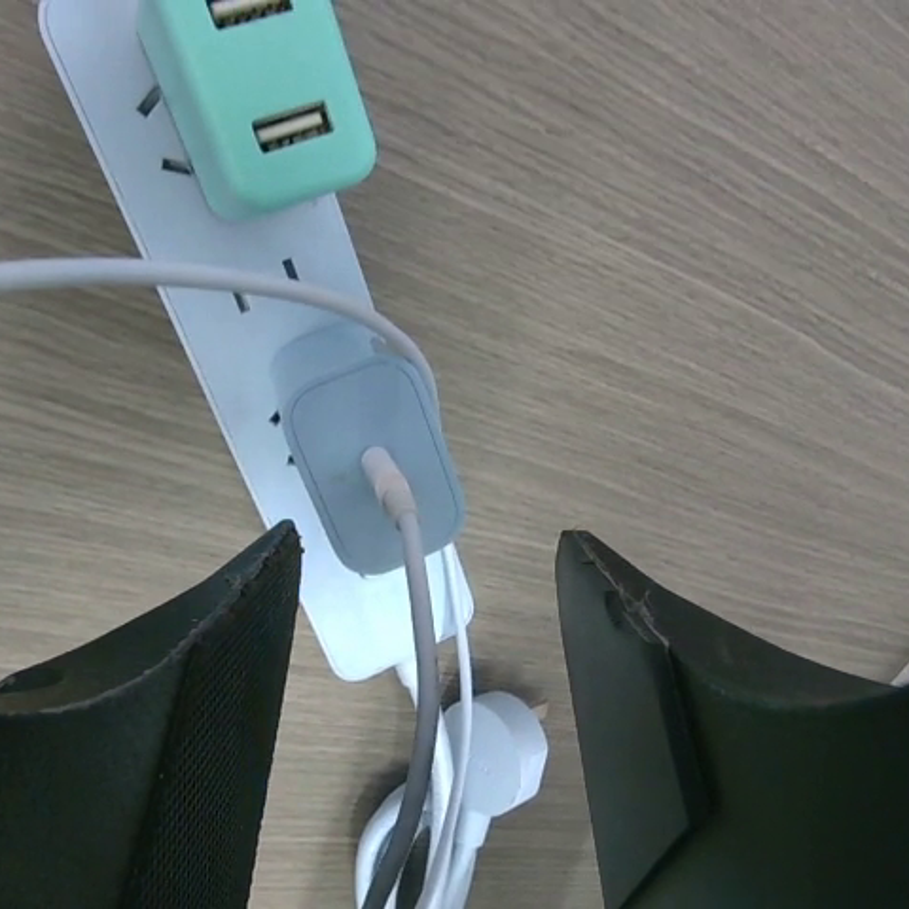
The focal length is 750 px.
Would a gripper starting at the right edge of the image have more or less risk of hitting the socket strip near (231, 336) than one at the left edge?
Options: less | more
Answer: less
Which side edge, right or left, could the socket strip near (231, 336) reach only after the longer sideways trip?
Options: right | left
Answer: right
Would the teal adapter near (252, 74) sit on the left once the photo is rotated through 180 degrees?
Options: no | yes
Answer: no
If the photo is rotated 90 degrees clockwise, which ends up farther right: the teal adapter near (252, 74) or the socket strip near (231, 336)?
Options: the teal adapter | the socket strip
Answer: the teal adapter
